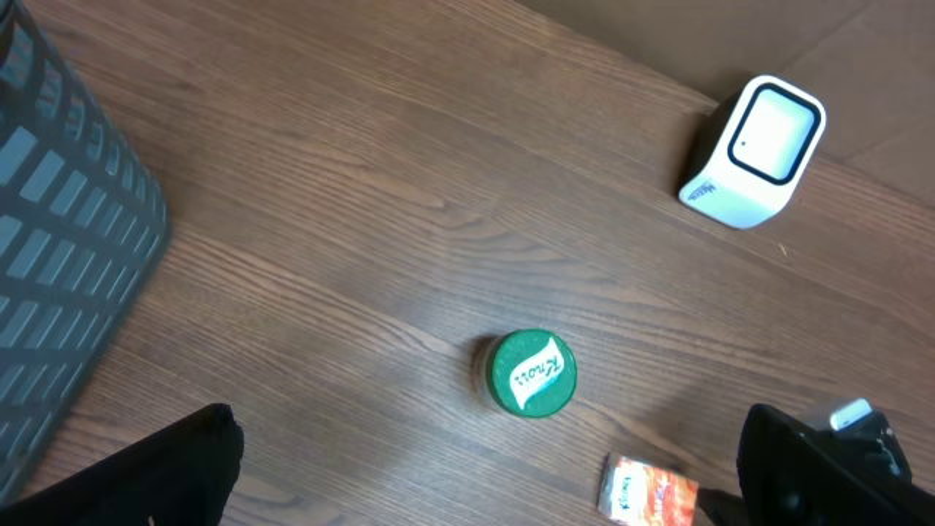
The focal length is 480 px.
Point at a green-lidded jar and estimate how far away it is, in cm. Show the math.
Location: (528, 367)
Endpoints: (525, 329), (525, 417)
Apparent span = 417 - 329 = 88 px
Actual span ≈ 6.3 cm
Distance from the camera = focal length × actual span / apparent span = 480 × 6.3 / 88 = 34.4 cm
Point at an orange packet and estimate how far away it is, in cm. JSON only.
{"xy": [647, 496], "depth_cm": 40.1}
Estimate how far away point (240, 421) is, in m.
0.385
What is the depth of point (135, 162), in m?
0.309
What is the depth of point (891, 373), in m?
0.501
